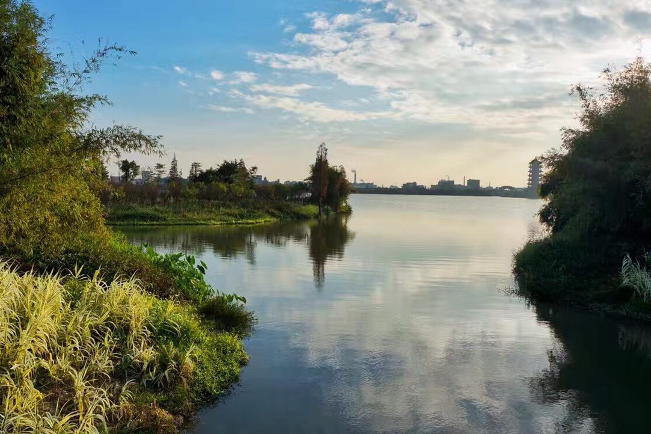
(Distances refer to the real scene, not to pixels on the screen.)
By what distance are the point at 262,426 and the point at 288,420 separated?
0.33 meters

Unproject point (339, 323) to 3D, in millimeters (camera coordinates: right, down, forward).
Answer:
(283, 2129, 10271)

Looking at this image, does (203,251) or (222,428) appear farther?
(203,251)

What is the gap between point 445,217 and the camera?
5173 centimetres

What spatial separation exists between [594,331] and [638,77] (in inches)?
309

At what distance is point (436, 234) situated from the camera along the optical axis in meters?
31.0

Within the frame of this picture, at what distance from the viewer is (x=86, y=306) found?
20.9 ft

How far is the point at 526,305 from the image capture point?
12.8 m

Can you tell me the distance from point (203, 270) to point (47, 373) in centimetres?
589

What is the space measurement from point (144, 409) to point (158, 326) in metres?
1.72

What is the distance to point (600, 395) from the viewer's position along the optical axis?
7.14 m

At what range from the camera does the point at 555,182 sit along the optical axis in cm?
2410

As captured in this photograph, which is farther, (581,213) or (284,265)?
(284,265)

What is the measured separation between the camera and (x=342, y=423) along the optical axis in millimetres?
5946

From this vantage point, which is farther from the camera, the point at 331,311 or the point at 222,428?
the point at 331,311

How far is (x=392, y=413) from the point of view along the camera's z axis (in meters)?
6.21

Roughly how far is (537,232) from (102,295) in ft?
96.1

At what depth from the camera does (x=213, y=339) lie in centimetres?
782

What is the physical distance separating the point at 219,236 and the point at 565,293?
1790 cm

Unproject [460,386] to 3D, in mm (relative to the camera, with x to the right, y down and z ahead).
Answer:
(1877, 2353, 7230)

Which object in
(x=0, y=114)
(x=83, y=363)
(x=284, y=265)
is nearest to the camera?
(x=83, y=363)

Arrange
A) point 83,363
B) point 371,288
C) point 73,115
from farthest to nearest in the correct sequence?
point 371,288 > point 73,115 > point 83,363

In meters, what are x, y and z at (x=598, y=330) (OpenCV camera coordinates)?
(5.57, 2.32, 10.69)
